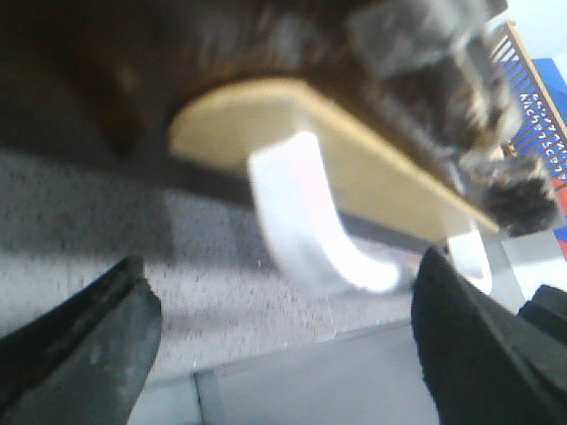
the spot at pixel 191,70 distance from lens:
7.1 centimeters
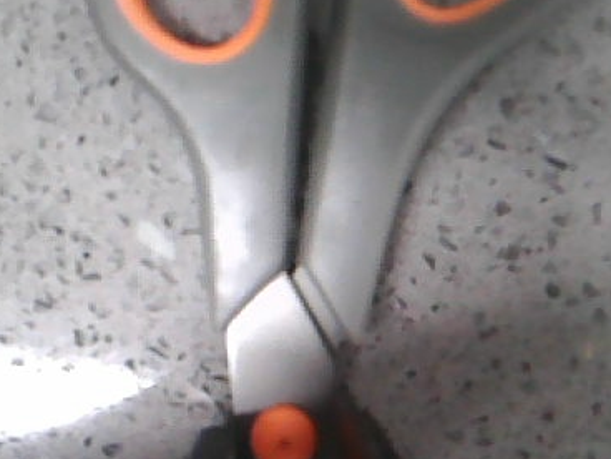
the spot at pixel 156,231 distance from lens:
12.3 centimeters
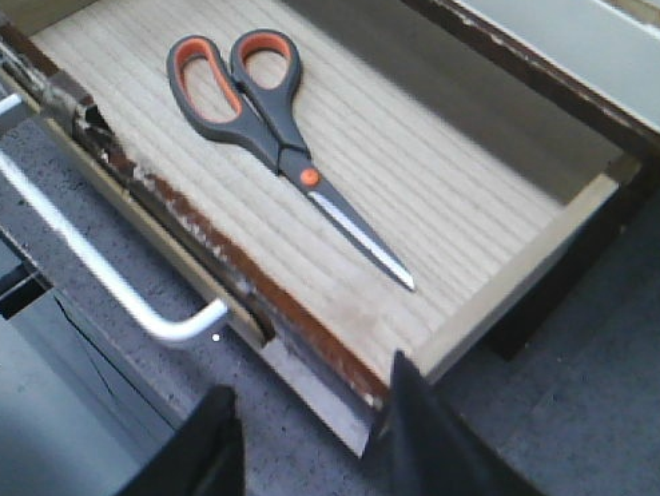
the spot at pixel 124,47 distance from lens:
38.7 centimeters
